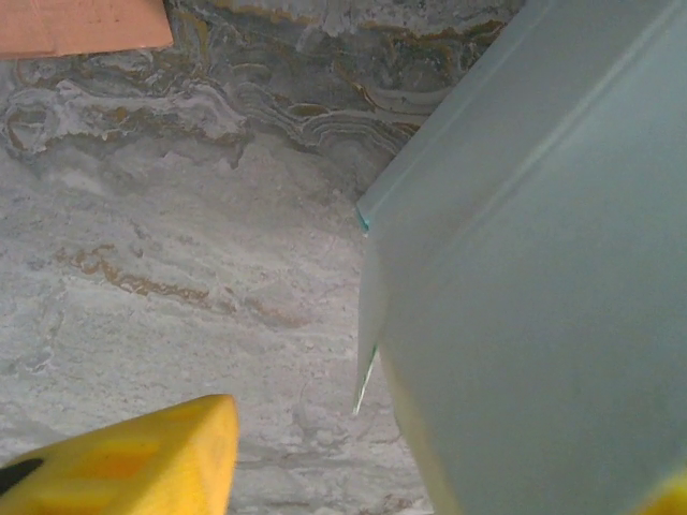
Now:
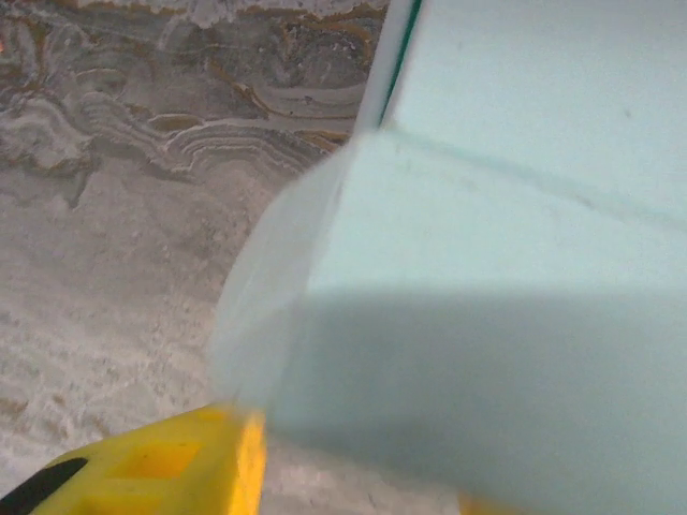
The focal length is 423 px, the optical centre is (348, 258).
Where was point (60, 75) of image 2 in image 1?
[220, 67]
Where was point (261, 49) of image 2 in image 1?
[373, 58]
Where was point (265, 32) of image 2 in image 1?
[377, 44]
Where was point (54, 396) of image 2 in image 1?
[225, 288]
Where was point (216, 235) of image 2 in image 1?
[334, 190]
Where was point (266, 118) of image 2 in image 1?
[373, 111]
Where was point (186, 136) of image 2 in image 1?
[316, 121]
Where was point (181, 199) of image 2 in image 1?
[312, 165]
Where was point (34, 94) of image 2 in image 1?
[200, 81]
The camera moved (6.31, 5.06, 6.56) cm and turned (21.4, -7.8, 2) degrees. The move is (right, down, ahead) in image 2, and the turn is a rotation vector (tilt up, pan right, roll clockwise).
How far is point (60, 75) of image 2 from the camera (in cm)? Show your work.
Same point in image 1: (220, 67)
Lens distortion: small
Corrected for the turn = (220, 67) rotated by (-21.4, 7.8, -2) degrees = (286, 243)
Disparity in x = 286 - 60 = 226 px
Pixels from centre = 286 - 348 = -62 px
Depth = (focal length × move right - pixels from centre × move ahead) / disparity = (423 × 6.31 - (-62) × 6.56) / 226 = (2669.13 - (-406.72)) / 226 = 3075.85 / 226 = 13.6 cm
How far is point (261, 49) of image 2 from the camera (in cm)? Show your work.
Same point in image 1: (373, 58)
Lens distortion: small
Corrected for the turn = (373, 58) rotated by (-21.4, 7.8, -2) degrees = (423, 226)
Disparity in y = 226 - 49 = 177 px
Pixels from centre = 226 - 258 = -32 px
Depth = (focal length × move down - pixels from centre × move ahead) / disparity = (423 × 5.06 - (-32) × 6.56) / 177 = (2140.38 - (-209.92)) / 177 = 2350.3 / 177 = 13.3 cm
